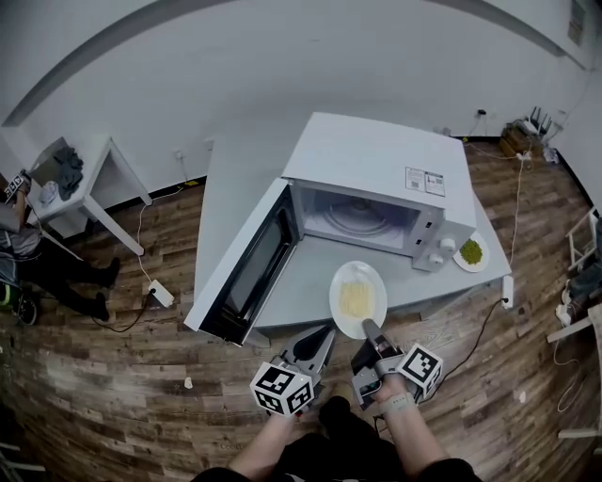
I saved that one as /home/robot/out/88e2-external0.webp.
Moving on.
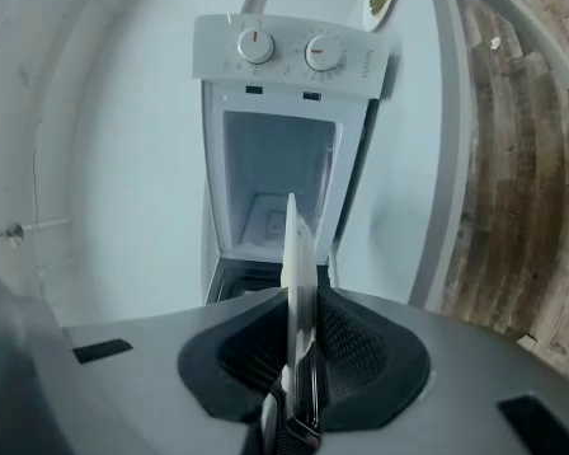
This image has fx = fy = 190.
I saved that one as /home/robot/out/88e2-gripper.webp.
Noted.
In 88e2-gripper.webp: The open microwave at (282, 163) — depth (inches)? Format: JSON {"estimate_in": 21.6}
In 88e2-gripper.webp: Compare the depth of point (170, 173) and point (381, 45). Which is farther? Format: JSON {"estimate": "point (170, 173)"}
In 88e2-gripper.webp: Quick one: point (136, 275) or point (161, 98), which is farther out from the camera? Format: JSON {"estimate": "point (136, 275)"}
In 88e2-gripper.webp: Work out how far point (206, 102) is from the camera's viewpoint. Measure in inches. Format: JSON {"estimate_in": 9.1}
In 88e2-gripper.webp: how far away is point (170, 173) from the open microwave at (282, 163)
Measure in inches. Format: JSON {"estimate_in": 48.3}
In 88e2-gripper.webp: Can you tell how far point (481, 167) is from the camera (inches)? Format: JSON {"estimate_in": 22.6}
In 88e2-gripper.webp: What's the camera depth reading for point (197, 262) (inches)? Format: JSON {"estimate_in": 60.5}
